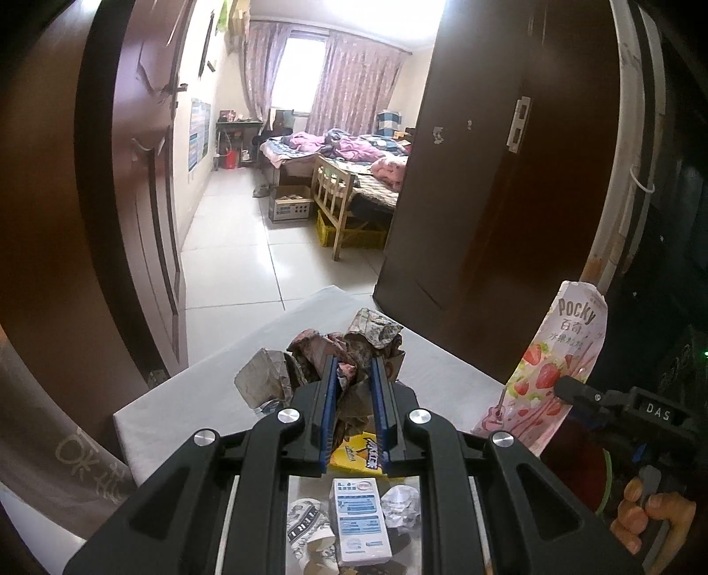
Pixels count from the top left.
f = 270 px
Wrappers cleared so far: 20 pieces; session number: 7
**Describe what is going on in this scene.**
A black gripper reaches over a white surface holding crumpled paper, a yellow pack and a white and blue box. On the right, a hand works another black gripper that holds a Pocky wrapper. Behind them, an open doorway leads to a bedroom with bedding, curtains and a tiled floor.

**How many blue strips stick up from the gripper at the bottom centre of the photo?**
There are two blue strips.

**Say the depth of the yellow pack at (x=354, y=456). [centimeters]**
about 29.0cm

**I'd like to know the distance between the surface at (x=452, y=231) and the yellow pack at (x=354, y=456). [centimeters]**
about 75.2cm

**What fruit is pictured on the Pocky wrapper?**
The wrapper has red strawberries printed on it.

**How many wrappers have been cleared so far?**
20 pieces

